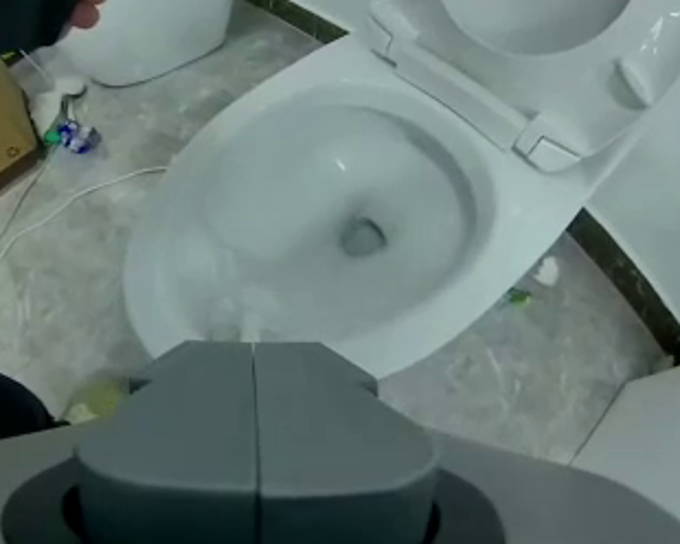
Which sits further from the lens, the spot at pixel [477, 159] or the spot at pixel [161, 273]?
spot at pixel [477, 159]
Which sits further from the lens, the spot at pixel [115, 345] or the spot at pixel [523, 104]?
spot at pixel [115, 345]
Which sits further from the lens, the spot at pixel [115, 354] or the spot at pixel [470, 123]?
spot at pixel [115, 354]
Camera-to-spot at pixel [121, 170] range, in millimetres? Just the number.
740
